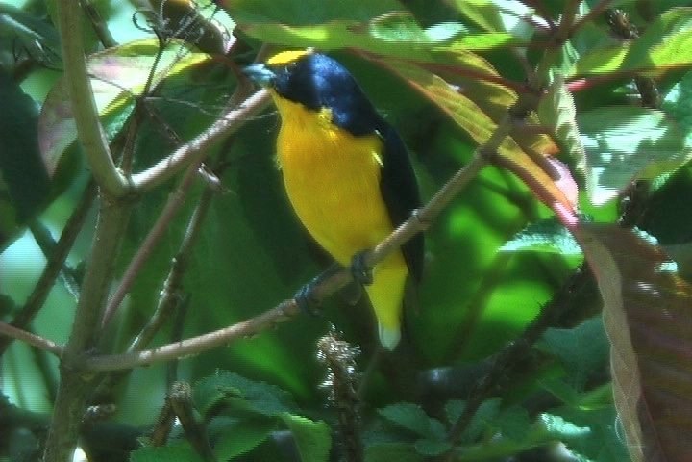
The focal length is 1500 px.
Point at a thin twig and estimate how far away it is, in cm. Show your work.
Location: (292, 305)
Edge pixels: (87, 369), (500, 141)
Size in pixels = √((500 - 87)² + (369 - 141)²) = 472 px
Physical size ≈ 13.2 cm
Distance from the camera = focal length × physical size / size in pixels = 1500 × 13.2 / 472 = 41.9 cm
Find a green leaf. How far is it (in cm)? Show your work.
Location: (110, 89)
Edge pixels: (38, 138), (183, 43)
Size in pixels = √((183 - 38)² + (138 - 43)²) = 173 px
Physical size ≈ 5.2 cm
Distance from the camera = focal length × physical size / size in pixels = 1500 × 5.2 / 173 = 45.1 cm
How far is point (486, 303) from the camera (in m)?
0.578
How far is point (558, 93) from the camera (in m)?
0.326
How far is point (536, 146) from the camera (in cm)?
37.0
